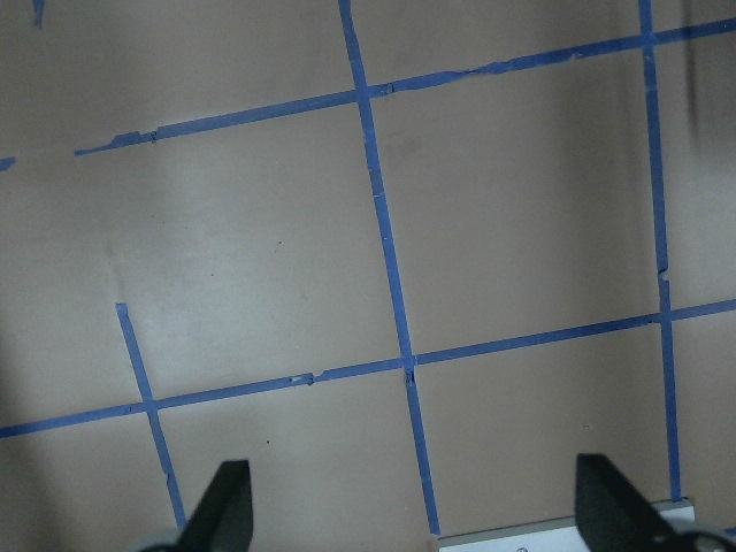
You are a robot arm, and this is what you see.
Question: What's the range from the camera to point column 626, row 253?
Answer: About 47.5 centimeters

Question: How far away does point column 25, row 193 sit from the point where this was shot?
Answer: About 45.8 centimeters

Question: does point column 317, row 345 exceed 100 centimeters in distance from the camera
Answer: No

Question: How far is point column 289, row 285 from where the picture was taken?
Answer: About 47.8 centimeters

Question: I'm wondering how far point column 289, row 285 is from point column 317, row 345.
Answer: About 6.2 centimeters

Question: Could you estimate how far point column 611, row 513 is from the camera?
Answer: About 12.3 centimeters

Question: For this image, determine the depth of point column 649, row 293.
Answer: About 48.3 centimeters

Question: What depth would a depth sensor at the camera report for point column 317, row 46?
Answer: About 43.6 centimeters

